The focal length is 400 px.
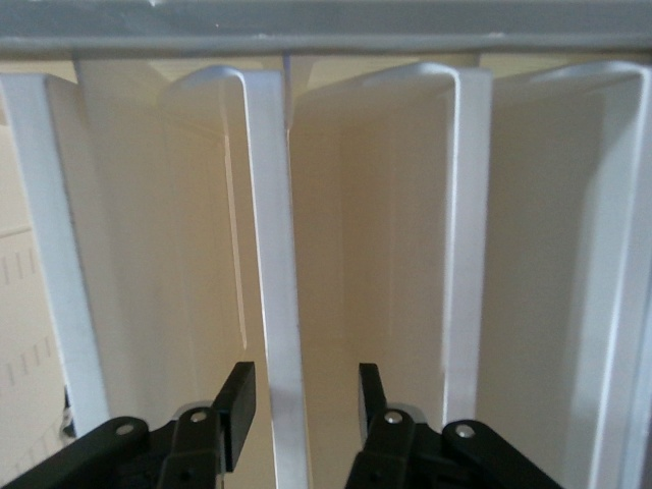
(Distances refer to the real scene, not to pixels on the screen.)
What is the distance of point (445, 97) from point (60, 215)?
5.04 inches

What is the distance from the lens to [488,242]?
241 mm

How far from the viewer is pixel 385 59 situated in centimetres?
12.6

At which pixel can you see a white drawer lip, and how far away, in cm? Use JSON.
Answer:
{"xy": [276, 286], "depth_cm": 13.0}

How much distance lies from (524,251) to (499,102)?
7.7 centimetres

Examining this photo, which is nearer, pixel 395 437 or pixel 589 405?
pixel 395 437

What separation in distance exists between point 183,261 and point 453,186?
16.0 cm

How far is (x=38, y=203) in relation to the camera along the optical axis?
0.113m

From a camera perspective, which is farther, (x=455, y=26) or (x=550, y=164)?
(x=550, y=164)

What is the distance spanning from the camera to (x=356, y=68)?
0.449ft

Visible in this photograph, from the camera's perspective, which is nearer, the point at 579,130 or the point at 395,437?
the point at 395,437

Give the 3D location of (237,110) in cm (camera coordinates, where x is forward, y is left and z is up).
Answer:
(18.7, 4.3, 6.6)

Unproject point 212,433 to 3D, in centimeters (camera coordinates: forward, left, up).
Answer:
(10.8, 3.2, -5.1)

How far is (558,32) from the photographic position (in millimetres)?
119

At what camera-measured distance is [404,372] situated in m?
0.204

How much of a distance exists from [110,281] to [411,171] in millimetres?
130

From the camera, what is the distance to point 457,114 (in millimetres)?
129

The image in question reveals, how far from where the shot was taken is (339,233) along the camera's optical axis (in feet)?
1.561
